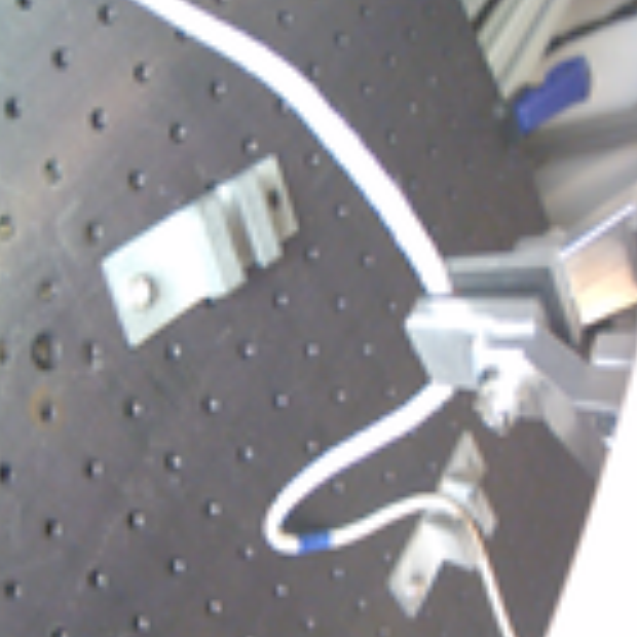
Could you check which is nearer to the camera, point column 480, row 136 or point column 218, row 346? point column 218, row 346
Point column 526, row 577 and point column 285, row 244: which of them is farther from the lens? point column 526, row 577
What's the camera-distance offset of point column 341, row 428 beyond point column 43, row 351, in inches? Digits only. 3.1
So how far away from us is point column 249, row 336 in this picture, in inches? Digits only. 9.9
